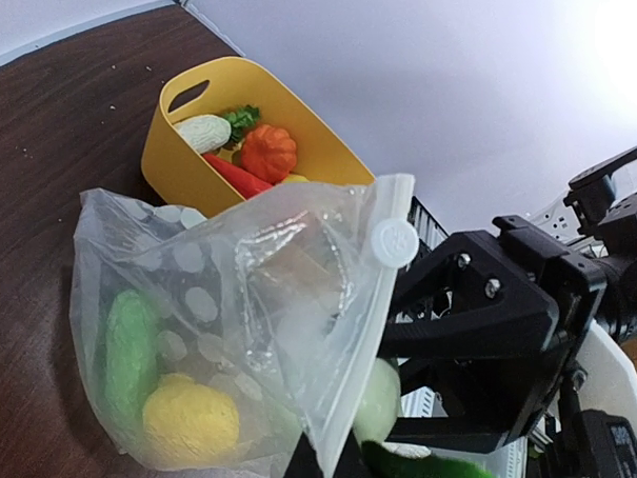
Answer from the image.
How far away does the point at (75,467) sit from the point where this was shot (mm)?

The camera is 212 mm from the point at (75,467).

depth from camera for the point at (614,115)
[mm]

About 521 mm.

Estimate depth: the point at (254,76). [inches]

Roughly 18 in from the viewpoint.

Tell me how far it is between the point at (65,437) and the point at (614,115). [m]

About 0.98 m, straight-line.

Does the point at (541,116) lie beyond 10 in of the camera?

Yes.

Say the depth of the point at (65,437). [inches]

I'd estimate 9 in.

